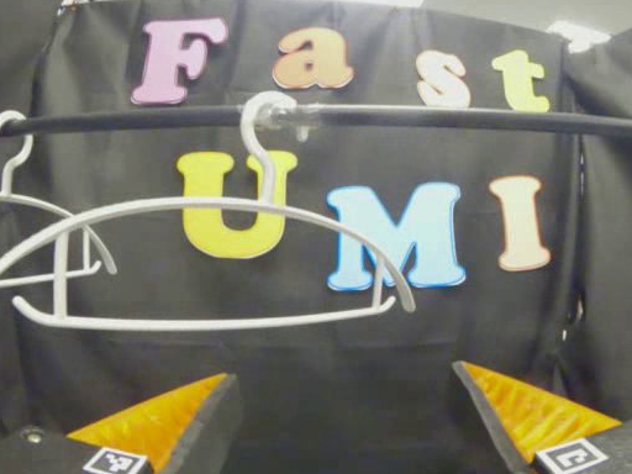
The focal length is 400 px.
Question: I want to know how far the point at 625,238 is from the camera.
A: 1717 millimeters
B: 784 millimeters
C: 358 millimeters
Answer: B

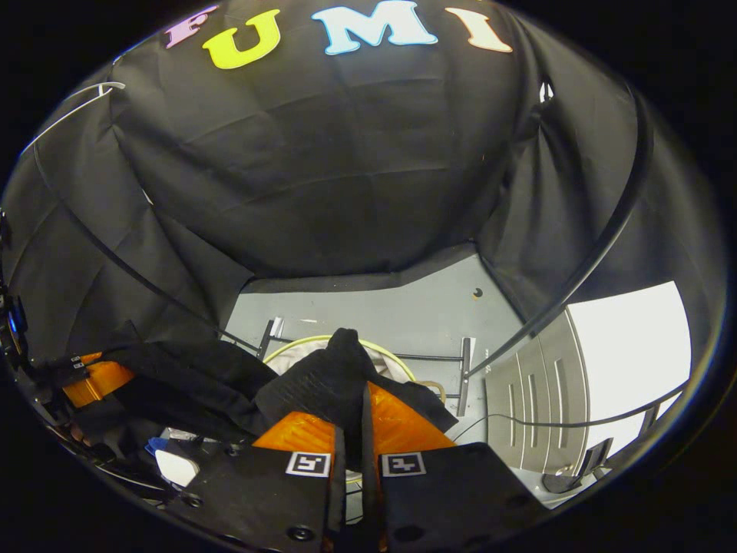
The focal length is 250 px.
Question: I want to know how far the point at 331,448 is from the camera.
A: 127 millimeters
B: 71 millimeters
C: 228 millimeters
D: 409 millimeters
Answer: B

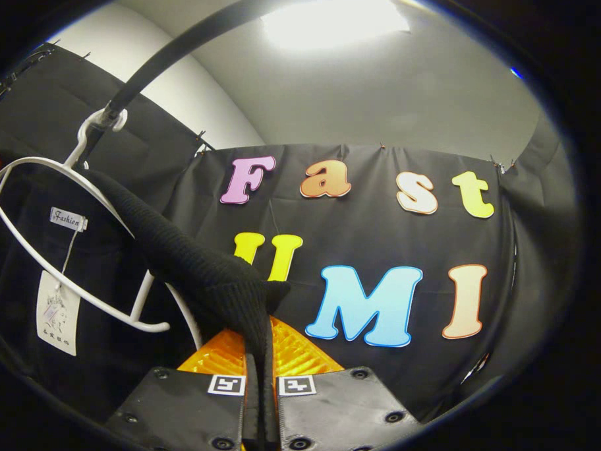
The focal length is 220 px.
Question: I want to know how far the point at 405,250 is from the camera.
A: 1060 millimeters
B: 437 millimeters
C: 681 millimeters
Answer: C

